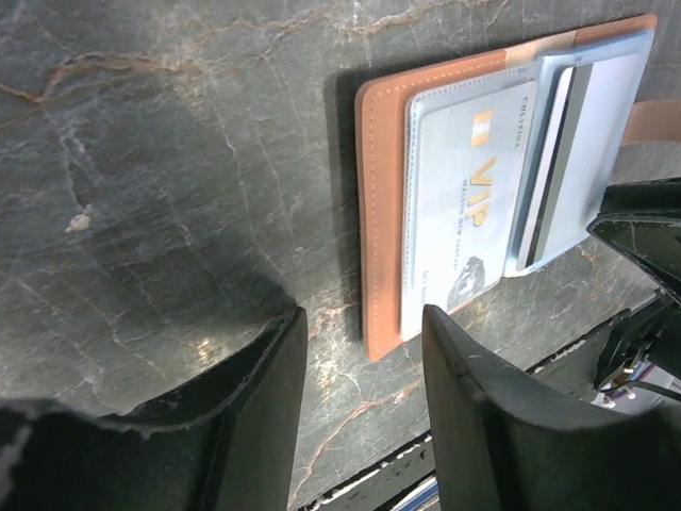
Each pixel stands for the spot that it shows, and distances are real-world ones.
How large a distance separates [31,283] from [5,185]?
0.88 inches

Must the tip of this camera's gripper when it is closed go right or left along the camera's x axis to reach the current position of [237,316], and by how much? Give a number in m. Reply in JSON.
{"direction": "left", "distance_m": 0.037}

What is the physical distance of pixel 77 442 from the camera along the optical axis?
37 millimetres

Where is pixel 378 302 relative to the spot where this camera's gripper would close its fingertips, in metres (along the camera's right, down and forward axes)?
(0.006, -0.002, 0.012)

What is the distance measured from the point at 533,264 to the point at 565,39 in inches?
3.72

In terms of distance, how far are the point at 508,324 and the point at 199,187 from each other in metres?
0.194

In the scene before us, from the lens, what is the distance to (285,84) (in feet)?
0.370

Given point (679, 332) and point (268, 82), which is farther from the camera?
point (679, 332)

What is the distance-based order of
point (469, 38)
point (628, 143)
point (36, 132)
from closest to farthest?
point (36, 132) → point (469, 38) → point (628, 143)

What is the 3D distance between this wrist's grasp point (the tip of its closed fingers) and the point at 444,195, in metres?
0.047

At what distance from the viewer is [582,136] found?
7.01 inches

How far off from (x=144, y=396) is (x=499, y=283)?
164mm

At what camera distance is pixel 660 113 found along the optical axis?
0.217m

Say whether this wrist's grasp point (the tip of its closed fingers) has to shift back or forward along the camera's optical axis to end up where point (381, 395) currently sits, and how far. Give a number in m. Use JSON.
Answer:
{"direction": "forward", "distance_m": 0.059}

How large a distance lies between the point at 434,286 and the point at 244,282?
7.4 cm

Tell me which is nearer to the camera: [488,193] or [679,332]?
[488,193]

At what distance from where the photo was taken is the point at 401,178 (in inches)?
5.41

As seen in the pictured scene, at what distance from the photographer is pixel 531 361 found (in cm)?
30.0

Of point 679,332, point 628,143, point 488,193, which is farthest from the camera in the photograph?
point 679,332

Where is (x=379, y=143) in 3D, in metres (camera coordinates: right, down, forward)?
(0.011, -0.031, 0.128)

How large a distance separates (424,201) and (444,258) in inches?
1.21

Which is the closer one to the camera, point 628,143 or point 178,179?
point 178,179

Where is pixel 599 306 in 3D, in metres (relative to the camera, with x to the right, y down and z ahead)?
(0.193, 0.037, 0.328)

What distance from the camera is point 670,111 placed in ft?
0.708

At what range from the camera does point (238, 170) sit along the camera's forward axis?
117 millimetres

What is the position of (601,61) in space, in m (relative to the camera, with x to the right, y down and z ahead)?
(0.096, -0.072, 0.163)

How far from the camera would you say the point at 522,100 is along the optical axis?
0.151 meters
